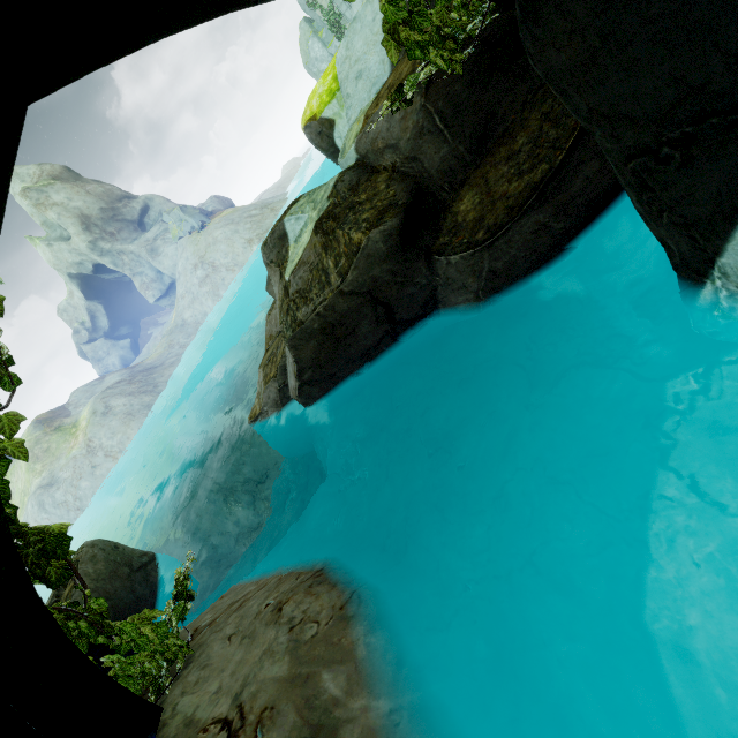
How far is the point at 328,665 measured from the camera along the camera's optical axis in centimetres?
295

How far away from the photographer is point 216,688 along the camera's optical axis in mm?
3119

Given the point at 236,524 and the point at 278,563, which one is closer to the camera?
the point at 278,563

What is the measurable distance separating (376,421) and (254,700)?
337cm

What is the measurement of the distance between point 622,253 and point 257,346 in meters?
32.9

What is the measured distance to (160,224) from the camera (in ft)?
177

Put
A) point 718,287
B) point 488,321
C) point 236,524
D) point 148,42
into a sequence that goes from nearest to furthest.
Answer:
1. point 148,42
2. point 718,287
3. point 488,321
4. point 236,524

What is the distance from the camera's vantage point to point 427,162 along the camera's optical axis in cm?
460

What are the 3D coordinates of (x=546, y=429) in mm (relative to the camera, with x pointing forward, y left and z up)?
(3357, -1611, -551)

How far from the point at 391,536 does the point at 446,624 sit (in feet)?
3.69

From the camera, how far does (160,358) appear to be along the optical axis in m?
43.1

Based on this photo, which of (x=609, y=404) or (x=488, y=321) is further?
(x=488, y=321)

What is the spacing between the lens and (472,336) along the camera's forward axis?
16.0 feet

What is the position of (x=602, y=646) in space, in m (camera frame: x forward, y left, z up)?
(2.38, -1.51, -1.79)

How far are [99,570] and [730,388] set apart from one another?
9519mm

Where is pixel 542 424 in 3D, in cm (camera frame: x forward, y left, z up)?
(341, -160, -52)

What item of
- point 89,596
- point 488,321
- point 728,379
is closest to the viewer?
point 728,379

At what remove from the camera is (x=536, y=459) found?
3279mm

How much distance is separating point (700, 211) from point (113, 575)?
9.59 metres

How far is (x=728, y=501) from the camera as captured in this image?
2303 millimetres

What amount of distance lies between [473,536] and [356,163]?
5.32 metres

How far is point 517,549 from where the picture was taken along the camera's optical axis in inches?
117

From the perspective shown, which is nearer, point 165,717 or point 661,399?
point 661,399
